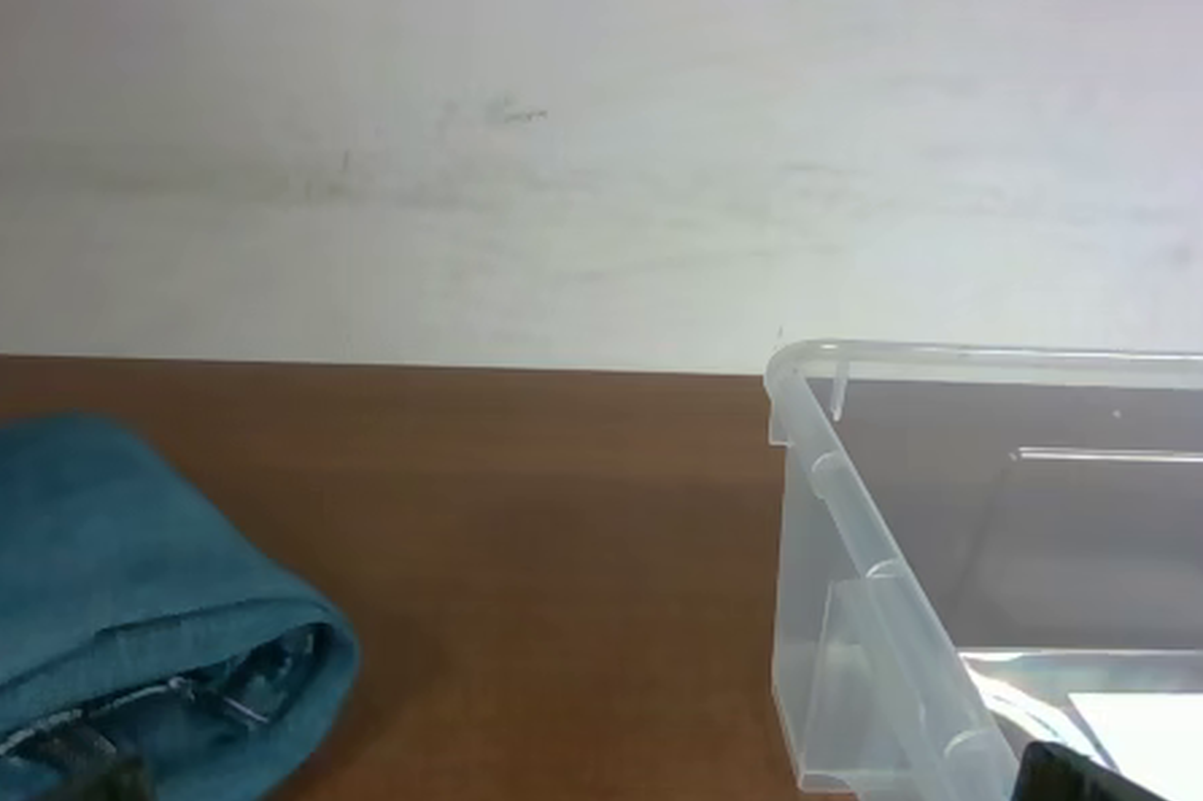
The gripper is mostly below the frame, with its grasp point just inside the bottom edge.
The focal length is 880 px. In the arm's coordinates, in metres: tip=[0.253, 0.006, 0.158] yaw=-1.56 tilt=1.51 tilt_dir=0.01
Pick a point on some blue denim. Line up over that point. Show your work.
Blue denim: pixel (12, 616)
Spot straight below the gripper: below the picture
Offset right in the picture ≈ -0.188 m
Offset up in the picture ≈ 0.163 m
Picture right, in the arm's axes = (cos(yaw), sin(yaw)) = (cos(-1.56), sin(-1.56)) = (0.011, -1.000)
Picture up, in the arm's axes = (-sin(yaw), cos(yaw)) = (1.000, 0.011)
Move = offset right * picture right + offset up * picture up = -0.188 * (0.011, -1.000) + 0.163 * (1.000, 0.011) = (0.161, 0.190) m
Goal = tip + move = (0.253, 0.006) + (0.161, 0.190) = (0.414, 0.196) m
Distance to move = sqrt(0.161^2 + 0.190^2) = 0.249 m
Lined up before the move (within 0.02 m)? 0.249 >= 0.02, so no
